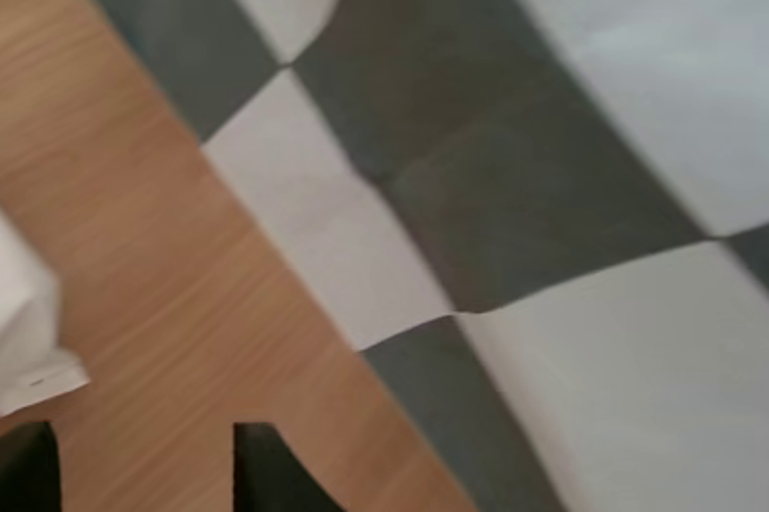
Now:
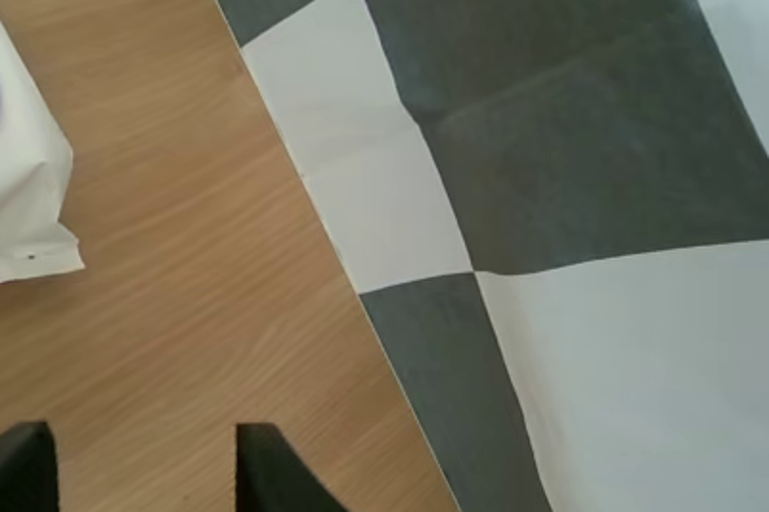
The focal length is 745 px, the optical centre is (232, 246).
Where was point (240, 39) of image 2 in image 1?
[199, 139]
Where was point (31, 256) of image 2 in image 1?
[37, 382]
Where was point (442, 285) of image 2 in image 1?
[429, 331]
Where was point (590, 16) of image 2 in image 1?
[485, 77]
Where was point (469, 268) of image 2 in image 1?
[448, 311]
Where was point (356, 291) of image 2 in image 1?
[355, 349]
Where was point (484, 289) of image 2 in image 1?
[466, 328]
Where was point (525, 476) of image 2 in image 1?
[549, 499]
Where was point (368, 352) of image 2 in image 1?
[378, 405]
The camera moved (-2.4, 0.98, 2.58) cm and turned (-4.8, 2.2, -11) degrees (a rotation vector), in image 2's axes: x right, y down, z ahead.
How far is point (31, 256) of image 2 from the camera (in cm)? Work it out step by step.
In image 1: (37, 382)
Lens distortion: small
Corrected for the turn = (37, 382) rotated by (4.8, -2.2, 11) degrees = (-8, 278)
Shift in x = -8 - 31 = -39 px
Pixels from centre = -8 - 232 = -240 px
Depth = (focal length * move right - pixels from centre * move ahead) / shift = (745 * (-2.4) - (-240) * 2.58) / (-39) = (-1788 - (-619.2)) / (-39) = -1168.8 / (-39) = 30.0 cm
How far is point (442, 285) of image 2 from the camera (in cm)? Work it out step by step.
In image 1: (429, 331)
Lens distortion: small
Corrected for the turn = (429, 331) rotated by (4.8, -2.2, 11) degrees = (384, 301)
Shift in x = 384 - 442 = -58 px
Pixels from centre = 384 - 232 = 152 px
Depth = (focal length * move right - pixels from centre * move ahead) / shift = (745 * (-2.4) - 152 * 2.58) / (-58) = (-1788 - 392.16) / (-58) = -2180.16 / (-58) = 37.6 cm
